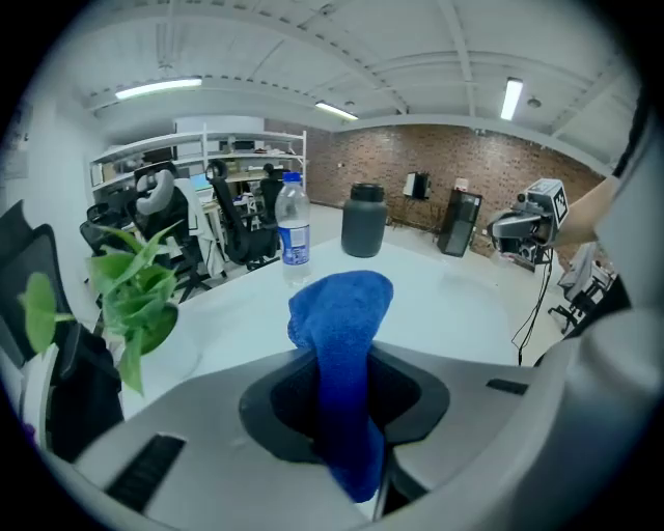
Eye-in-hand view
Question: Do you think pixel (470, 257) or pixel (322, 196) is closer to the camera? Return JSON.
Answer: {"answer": "pixel (470, 257)"}

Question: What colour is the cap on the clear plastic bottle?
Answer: Blue

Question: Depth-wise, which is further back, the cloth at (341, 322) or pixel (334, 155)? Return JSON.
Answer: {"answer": "pixel (334, 155)"}

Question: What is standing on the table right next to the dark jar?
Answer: A clear plastic water bottle

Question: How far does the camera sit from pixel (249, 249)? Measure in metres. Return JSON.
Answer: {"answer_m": 1.12}

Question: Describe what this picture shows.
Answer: A gripper holds a blue cloth over a white table with a water bottle, a dark jar and a green plant, in an office with black chairs, shelves and a brick wall.

